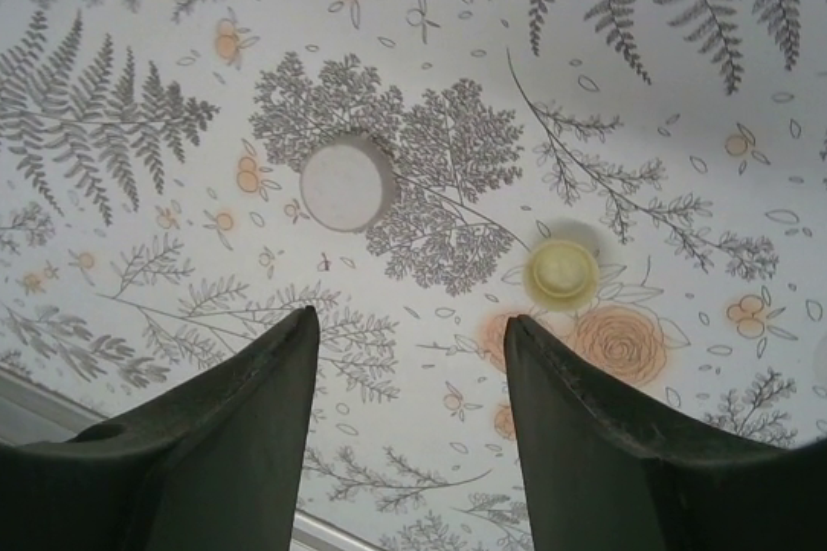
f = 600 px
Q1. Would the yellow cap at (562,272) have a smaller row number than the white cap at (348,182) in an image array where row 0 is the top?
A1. no

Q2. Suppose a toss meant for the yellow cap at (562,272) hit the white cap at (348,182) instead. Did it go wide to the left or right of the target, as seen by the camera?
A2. left

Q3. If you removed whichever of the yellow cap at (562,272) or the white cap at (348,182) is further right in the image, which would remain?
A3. the white cap

